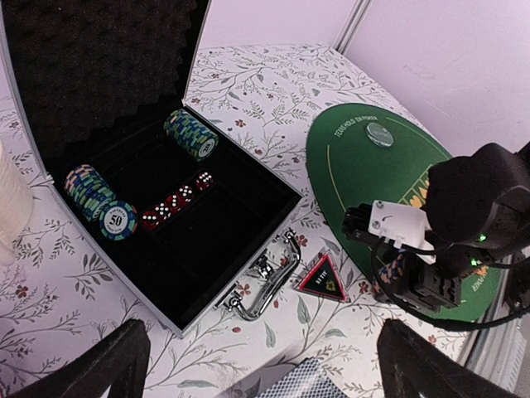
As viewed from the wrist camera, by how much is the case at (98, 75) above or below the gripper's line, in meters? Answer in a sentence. Move 0.095 metres up.
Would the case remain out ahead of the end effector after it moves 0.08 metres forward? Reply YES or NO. YES
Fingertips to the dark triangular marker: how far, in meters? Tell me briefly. Around 0.219 metres to the dark triangular marker.
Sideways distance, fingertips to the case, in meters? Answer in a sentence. It's 0.154 metres to the left.
